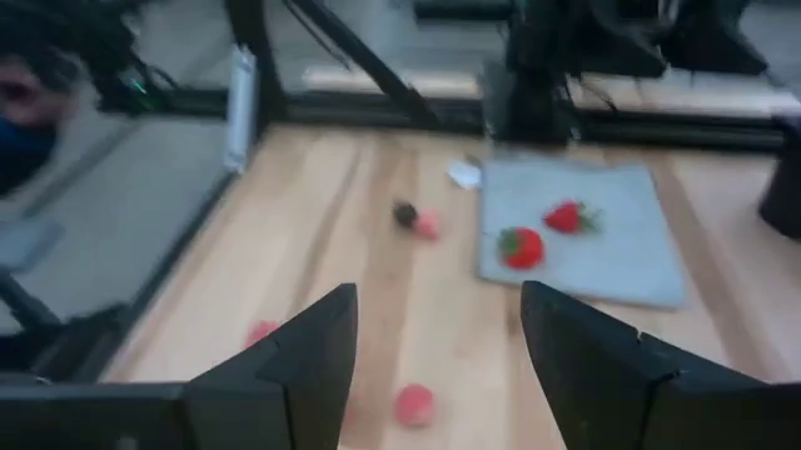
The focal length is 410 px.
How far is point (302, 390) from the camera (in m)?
0.065
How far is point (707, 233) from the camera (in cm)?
41.9
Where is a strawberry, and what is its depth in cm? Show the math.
Position in the image: (521, 245)
Edge pixels: (499, 248), (543, 248)
Span in pixels = 543 − 499 = 44 px
Actual span ≈ 3.9 cm
Distance from the camera = focal length × actual span ÷ span in pixels = 410 × 3.9 ÷ 44 = 36.3 cm
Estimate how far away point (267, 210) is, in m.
0.458
